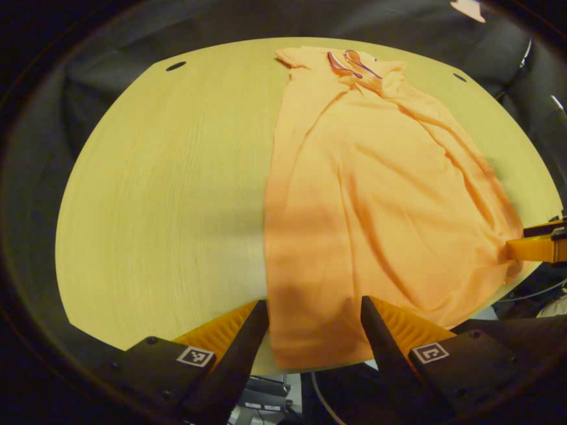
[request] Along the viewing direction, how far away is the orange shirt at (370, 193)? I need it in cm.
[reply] 18.6
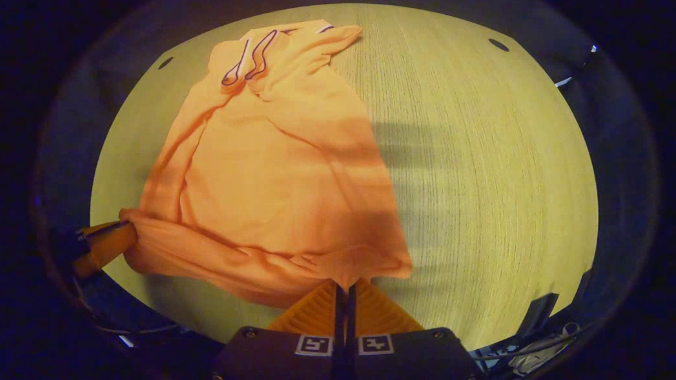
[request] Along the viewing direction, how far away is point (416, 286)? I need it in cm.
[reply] 15.2
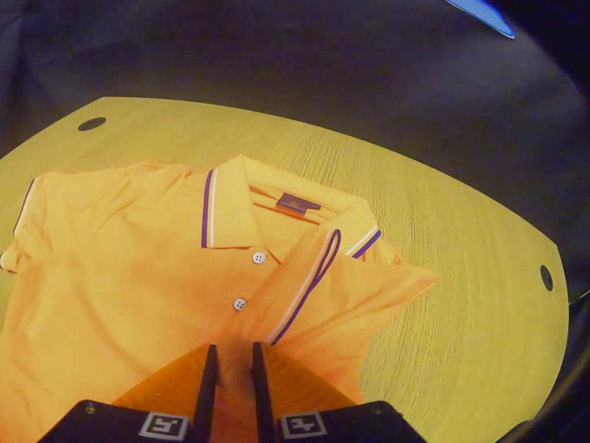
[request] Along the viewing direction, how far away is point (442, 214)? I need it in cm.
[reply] 30.6
